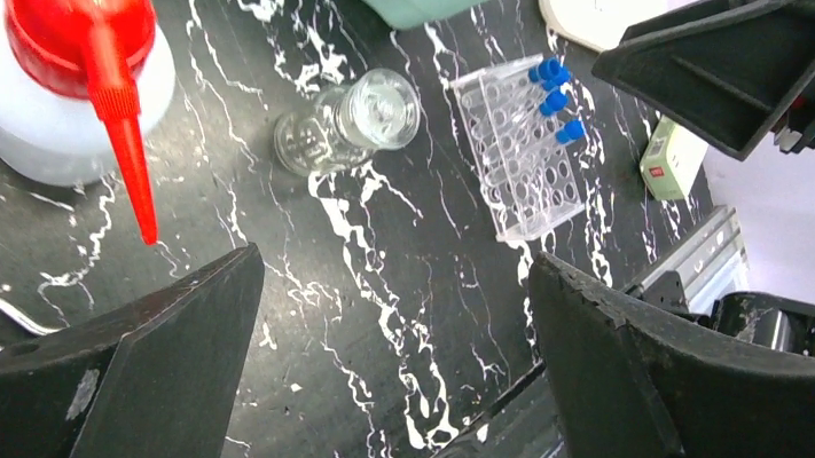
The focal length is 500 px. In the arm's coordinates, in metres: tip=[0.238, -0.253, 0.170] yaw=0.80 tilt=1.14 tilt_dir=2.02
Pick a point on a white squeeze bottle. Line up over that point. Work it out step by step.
White squeeze bottle: pixel (62, 45)
Spot straight below the gripper: (225, 264)
Error right in the image ≈ -0.086 m
Error up in the image ≈ 0.050 m
Image right, in the arm's axes = (cos(yaw), sin(yaw)) = (cos(0.80), sin(0.80)) = (0.697, 0.717)
Image up, in the arm's axes = (-sin(yaw), cos(yaw)) = (-0.717, 0.697)
Move = error right · image right + error up · image up = -0.086 · (0.697, 0.717) + 0.050 · (-0.717, 0.697) = (-0.096, -0.027) m
Target = tip + move = (0.238, -0.253) + (-0.096, -0.027) = (0.142, -0.280) m
Distance to move = √((-0.096)² + (-0.027)²) = 0.100 m
Lined up to begin with (within 0.02 m)? 0.100 ≥ 0.02, so no
